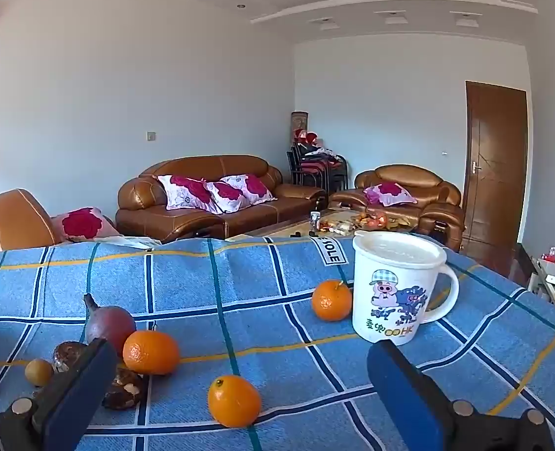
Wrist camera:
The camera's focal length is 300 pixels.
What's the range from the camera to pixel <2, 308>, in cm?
Pixel <2, 308> sits about 25.5 cm away.

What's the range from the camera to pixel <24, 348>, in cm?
Pixel <24, 348> sits about 21.5 cm away.

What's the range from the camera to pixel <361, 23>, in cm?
Pixel <361, 23> sits about 338.2 cm away.

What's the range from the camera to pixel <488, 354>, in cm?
Pixel <488, 354> sits about 22.6 cm away.

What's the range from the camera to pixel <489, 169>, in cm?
Pixel <489, 169> sits about 326.9 cm away.

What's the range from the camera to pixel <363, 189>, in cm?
Pixel <363, 189> sits about 371.7 cm away.

